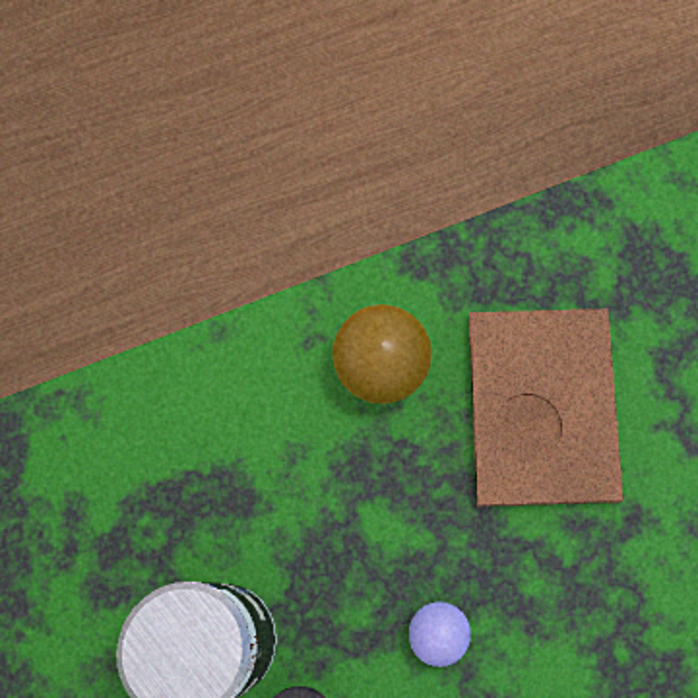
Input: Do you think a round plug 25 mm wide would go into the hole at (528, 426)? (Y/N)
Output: Y
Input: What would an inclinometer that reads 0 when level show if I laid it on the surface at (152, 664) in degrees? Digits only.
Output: 0
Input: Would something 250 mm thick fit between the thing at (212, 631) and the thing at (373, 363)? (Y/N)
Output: N
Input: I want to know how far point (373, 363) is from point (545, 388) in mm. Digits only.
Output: 126
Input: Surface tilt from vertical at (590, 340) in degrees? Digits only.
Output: 90
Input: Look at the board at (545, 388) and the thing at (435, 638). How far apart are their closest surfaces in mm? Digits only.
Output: 67
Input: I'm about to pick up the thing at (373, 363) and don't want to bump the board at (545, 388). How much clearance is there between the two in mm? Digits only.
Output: 31
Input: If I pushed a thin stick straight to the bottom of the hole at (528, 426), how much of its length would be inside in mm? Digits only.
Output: 5
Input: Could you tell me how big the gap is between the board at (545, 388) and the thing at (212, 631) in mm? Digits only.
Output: 154
